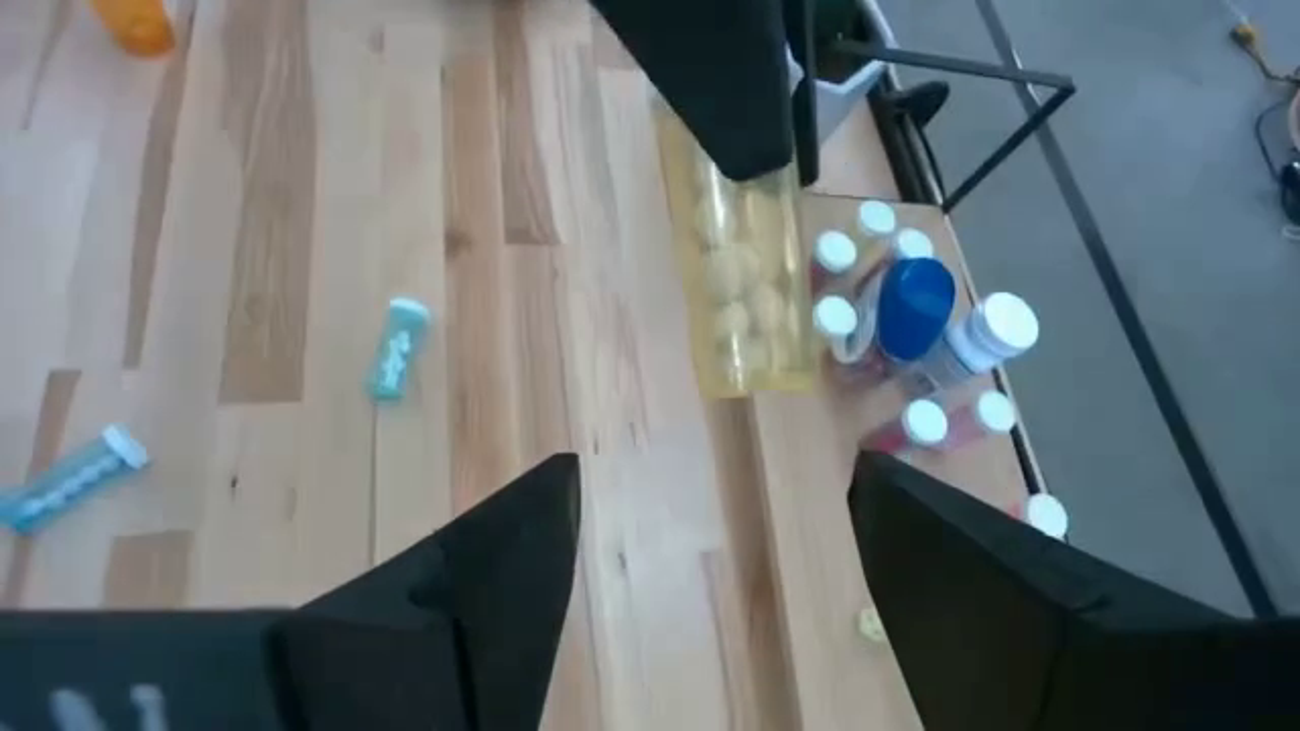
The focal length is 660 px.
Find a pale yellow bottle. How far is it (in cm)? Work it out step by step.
Position in the image: (738, 246)
Edge pixels: (676, 251), (797, 236)
Span in the image = sqrt((797 - 676)^2 + (251 - 236)^2) = 122 px
Actual span ≈ 2.1 cm
Distance = focal length * actual span / span in the image = 660 * 2.1 / 122 = 11.4 cm
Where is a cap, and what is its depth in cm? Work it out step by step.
Position in the image: (919, 291)
Edge pixels: (904, 361), (924, 259)
Span in the image = sqrt((924 - 904)^2 + (361 - 259)^2) = 104 px
Actual span ≈ 6.3 cm
Distance = focal length * actual span / span in the image = 660 * 6.3 / 104 = 40.0 cm
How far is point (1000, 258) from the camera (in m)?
1.837
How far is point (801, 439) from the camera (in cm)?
43.1
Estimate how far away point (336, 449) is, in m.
0.401
